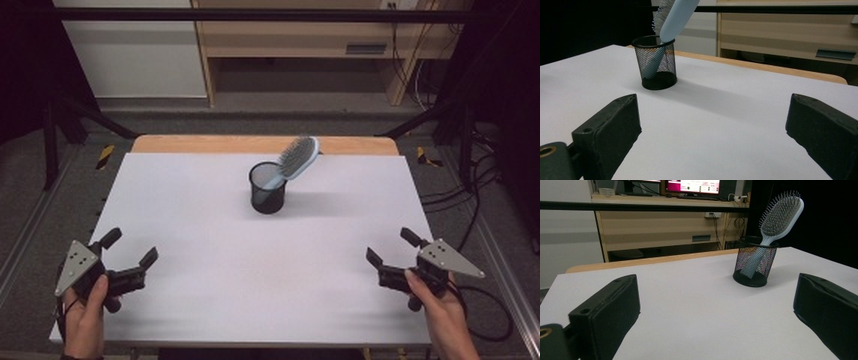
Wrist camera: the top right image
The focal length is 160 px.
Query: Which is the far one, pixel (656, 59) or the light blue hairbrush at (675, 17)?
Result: pixel (656, 59)
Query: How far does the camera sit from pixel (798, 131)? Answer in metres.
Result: 0.085 metres
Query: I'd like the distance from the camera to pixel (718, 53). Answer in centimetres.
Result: 158.7 centimetres
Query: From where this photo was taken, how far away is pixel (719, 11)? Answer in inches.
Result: 43.4 inches
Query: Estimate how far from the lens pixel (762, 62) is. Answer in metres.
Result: 1.855 metres
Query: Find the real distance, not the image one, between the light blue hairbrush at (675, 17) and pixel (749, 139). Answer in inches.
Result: 8.6 inches
